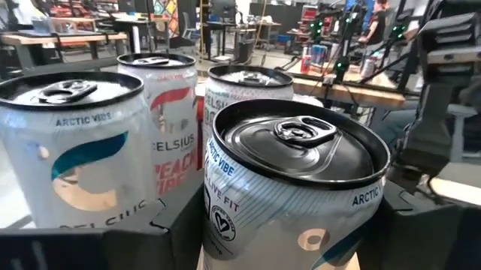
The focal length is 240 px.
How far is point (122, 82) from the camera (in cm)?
11.7
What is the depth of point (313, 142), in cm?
7.8
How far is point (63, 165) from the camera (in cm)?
8.7
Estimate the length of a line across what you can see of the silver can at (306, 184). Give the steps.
Real span ≈ 5.2 cm
Opposite edges: (205, 183), (383, 186)
Apparent span = √((383 - 205)² + (186 - 183)²) = 178 px
